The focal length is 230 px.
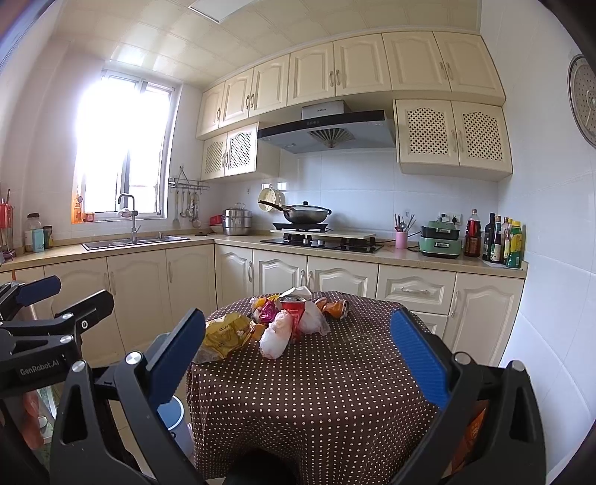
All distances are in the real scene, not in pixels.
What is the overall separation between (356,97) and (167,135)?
5.783 ft

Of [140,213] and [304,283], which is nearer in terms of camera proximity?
[304,283]

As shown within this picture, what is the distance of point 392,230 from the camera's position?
1.573m

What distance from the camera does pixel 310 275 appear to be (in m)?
1.318

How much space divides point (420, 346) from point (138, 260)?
58.97 inches

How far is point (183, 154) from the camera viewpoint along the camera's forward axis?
195.7 cm

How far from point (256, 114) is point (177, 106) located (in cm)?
94.5

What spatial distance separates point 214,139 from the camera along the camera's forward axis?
204.7 centimetres

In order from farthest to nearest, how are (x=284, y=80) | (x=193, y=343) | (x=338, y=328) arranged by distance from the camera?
1. (x=284, y=80)
2. (x=338, y=328)
3. (x=193, y=343)

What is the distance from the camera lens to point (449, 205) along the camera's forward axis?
4.401 ft

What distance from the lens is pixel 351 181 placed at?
1.718 metres

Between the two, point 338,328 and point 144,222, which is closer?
point 338,328

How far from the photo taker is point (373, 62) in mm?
1099

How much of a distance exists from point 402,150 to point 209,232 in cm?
192.0

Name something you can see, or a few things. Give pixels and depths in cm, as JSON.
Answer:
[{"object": "orange wrapper", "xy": [333, 307], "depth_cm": 56.7}, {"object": "yellow snack bag", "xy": [227, 331], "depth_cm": 41.5}, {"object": "red can", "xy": [294, 313], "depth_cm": 45.1}, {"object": "brown dotted cloth", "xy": [335, 388], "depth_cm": 31.2}, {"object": "white plastic bag", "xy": [275, 335], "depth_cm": 40.4}]

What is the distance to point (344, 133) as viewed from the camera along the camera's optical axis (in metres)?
1.360

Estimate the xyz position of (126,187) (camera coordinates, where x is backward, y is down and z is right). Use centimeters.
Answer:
(-154.5, -48.3, -146.0)

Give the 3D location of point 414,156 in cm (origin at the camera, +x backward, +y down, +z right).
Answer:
(-117.9, -52.1, 70.5)
